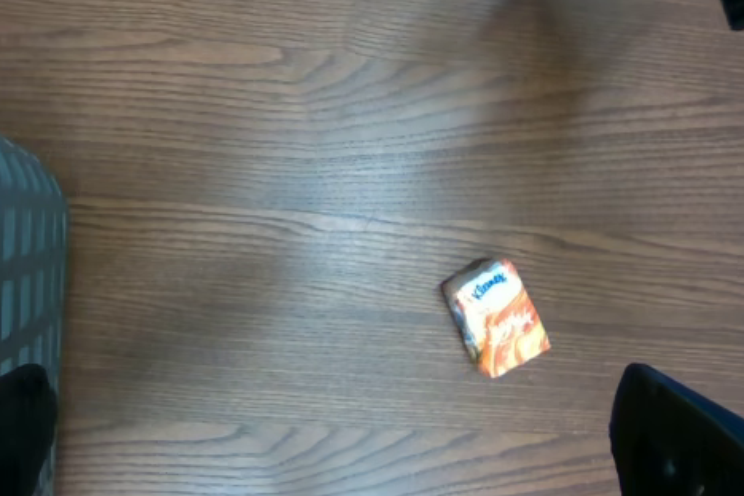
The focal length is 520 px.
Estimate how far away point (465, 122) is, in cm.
40.6
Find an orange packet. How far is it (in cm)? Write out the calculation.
Location: (493, 311)
Endpoints: (461, 332), (528, 298)
Apparent span = √((528 - 461)² + (332 - 298)²) = 75 px
Physical span ≈ 5.4 cm
Depth = focal length · physical span / apparent span = 520 · 5.4 / 75 = 37.4 cm
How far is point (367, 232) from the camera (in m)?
0.398
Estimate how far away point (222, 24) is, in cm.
39.0
